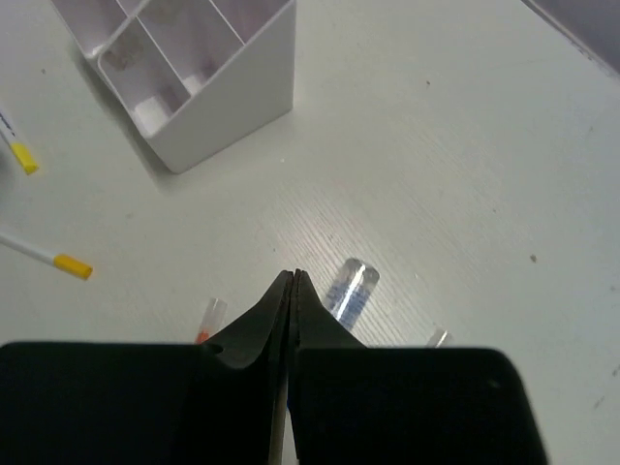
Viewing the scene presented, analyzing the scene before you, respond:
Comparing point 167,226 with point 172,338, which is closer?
point 172,338

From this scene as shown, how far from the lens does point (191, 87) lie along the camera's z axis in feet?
1.279

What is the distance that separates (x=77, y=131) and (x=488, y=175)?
16.24 inches

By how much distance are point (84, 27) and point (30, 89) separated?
0.087 metres

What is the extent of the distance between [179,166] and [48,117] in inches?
6.20

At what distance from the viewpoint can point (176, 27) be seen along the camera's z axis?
336 mm

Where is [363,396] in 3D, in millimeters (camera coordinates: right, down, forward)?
(4, 13, 31)

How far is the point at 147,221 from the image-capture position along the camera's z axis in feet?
1.153

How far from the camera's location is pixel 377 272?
32.2 centimetres

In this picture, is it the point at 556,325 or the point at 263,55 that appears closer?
the point at 263,55

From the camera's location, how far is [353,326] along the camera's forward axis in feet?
1.068

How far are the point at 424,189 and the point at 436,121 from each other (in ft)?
0.258

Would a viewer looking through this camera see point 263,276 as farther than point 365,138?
No

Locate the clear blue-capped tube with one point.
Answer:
(351,288)

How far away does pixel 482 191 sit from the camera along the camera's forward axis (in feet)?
1.201

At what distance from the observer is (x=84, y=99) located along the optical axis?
0.390m

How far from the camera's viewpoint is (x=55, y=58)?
0.405 metres

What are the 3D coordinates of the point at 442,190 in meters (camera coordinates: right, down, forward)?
(0.127, -0.046, 0.365)
